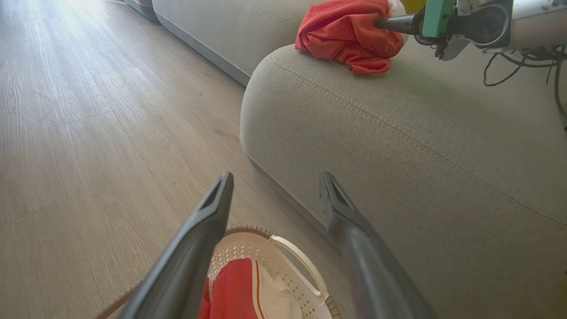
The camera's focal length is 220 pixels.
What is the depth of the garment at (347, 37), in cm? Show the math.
Actual span ≈ 16.1 cm
Opposite edges: (297, 37), (401, 37)
Apparent span = 401 - 297 = 104 px
Depth = focal length × actual span / apparent span = 220 × 16.1 / 104 = 34.1 cm
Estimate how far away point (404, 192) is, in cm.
28.4
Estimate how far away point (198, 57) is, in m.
1.117
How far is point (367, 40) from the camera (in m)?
0.314
